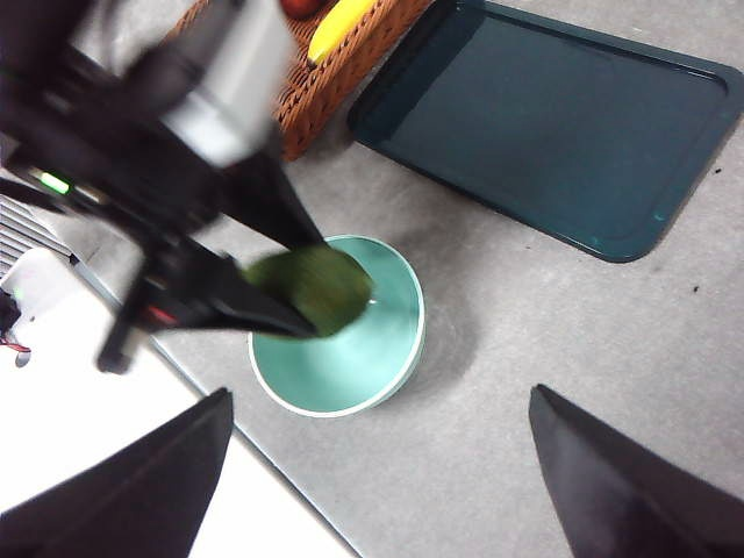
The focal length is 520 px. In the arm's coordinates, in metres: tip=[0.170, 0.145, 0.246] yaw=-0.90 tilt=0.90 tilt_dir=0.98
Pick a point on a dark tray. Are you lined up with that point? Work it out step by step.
Dark tray: pixel (585, 133)
Where the gripper would land if lowered straight down: (515, 489)
Offset right in the picture ≈ 0.077 m
Offset up in the picture ≈ 0.237 m
Picture right, in the arm's axes = (cos(yaw), sin(yaw)) = (cos(-0.90), sin(-0.90)) = (0.622, -0.783)
Picture up, in the arm's axes = (-sin(yaw), cos(yaw)) = (0.783, 0.622)
Move = offset right × picture right + offset up × picture up = 0.077 × (0.622, -0.783) + 0.237 × (0.783, 0.622) = (0.233, 0.087) m
New position = tip + move = (0.170, 0.145) + (0.233, 0.087) = (0.403, 0.232) m
Length of the move = √(0.233² + 0.087²) = 0.249 m
Lined up (within 0.02 m)? 0.249 ≥ 0.02, so no
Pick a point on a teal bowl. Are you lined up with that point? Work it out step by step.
Teal bowl: pixel (340, 374)
Where the gripper would land if lowered straight down: (515, 489)
Offset right in the picture ≈ -0.110 m
Offset up in the picture ≈ 0.075 m
Picture right, in the arm's axes = (cos(yaw), sin(yaw)) = (cos(-0.90), sin(-0.90)) = (0.622, -0.783)
Picture up, in the arm's axes = (-sin(yaw), cos(yaw)) = (0.783, 0.622)
Move = offset right × picture right + offset up × picture up = -0.110 × (0.622, -0.783) + 0.075 × (0.783, 0.622) = (-0.010, 0.133) m
New position = tip + move = (0.170, 0.145) + (-0.010, 0.133) = (0.160, 0.278) m
Length of the move = √((-0.010)² + 0.133²) = 0.133 m
Lined up (within 0.02 m)? 0.133 ≥ 0.02, so no
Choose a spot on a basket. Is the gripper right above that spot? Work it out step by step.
Basket: pixel (314, 93)
Where the gripper would land if lowered straight down: (515, 489)
Offset right in the picture ≈ -0.112 m
Offset up in the picture ≈ 0.279 m
Picture right, in the arm's axes = (cos(yaw), sin(yaw)) = (cos(-0.90), sin(-0.90)) = (0.622, -0.783)
Picture up, in the arm's axes = (-sin(yaw), cos(yaw)) = (0.783, 0.622)
Move = offset right × picture right + offset up × picture up = -0.112 × (0.622, -0.783) + 0.279 × (0.783, 0.622) = (0.149, 0.261) m
New position = tip + move = (0.170, 0.145) + (0.149, 0.261) = (0.319, 0.406) m
Length of the move = √(0.149² + 0.261²) = 0.301 m
Lined up (within 0.02 m)? 0.301 ≥ 0.02, so no
